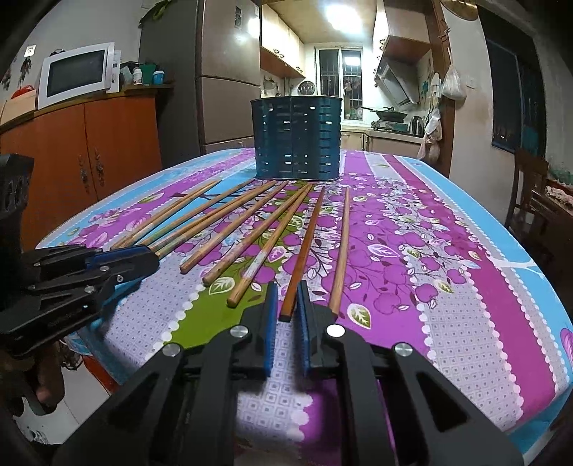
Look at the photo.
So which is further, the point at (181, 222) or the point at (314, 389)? the point at (181, 222)
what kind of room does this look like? it looks like a home kitchen and dining area, with cabinets and a microwave.
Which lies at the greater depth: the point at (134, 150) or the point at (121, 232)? the point at (134, 150)
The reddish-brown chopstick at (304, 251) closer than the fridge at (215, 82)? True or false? true
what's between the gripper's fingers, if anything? the end of a wooden stick
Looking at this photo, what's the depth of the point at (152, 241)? 8 inches
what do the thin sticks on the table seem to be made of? they seem to be made of wood or bamboo.
